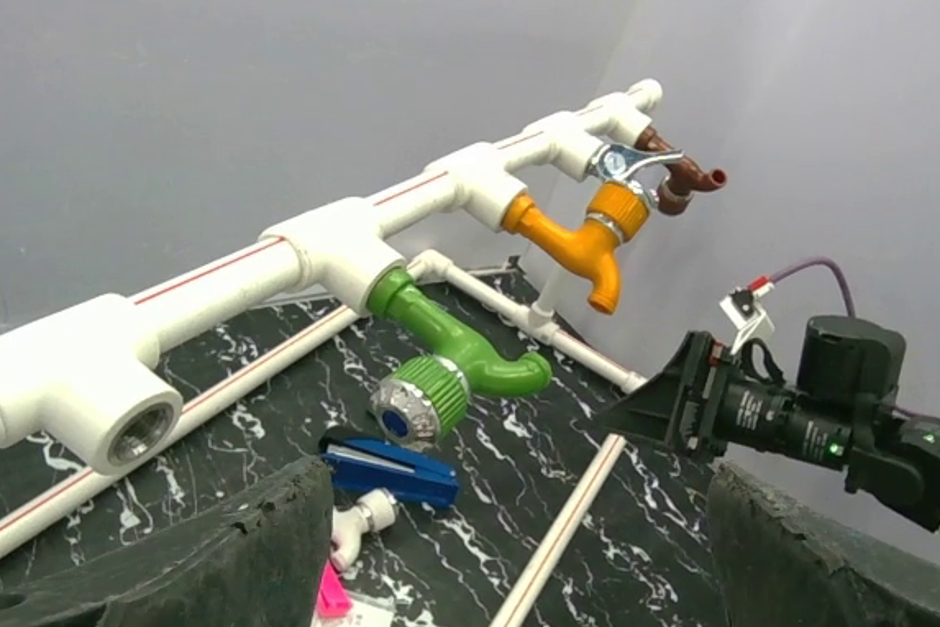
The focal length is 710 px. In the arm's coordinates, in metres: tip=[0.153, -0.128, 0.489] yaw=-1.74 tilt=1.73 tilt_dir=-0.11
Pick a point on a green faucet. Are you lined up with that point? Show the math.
Green faucet: at (422, 394)
Going straight down, the gripper lands: below the picture
Error right in the picture ≈ -0.006 m
Error up in the picture ≈ 0.134 m
Picture right, in the arm's axes = (cos(yaw), sin(yaw)) = (cos(-1.74), sin(-1.74)) = (-0.168, -0.986)
Picture up, in the arm's axes = (-sin(yaw), cos(yaw)) = (0.986, -0.168)
Move = error right × picture right + error up × picture up = -0.006 × (-0.168, -0.986) + 0.134 × (0.986, -0.168) = (0.133, -0.017) m
Goal = tip + move = (0.153, -0.128) + (0.133, -0.017) = (0.286, -0.145) m
Length of the move = √(0.133² + (-0.017)²) = 0.134 m
Lined up (within 0.02 m)? 0.134 ≥ 0.02, so no
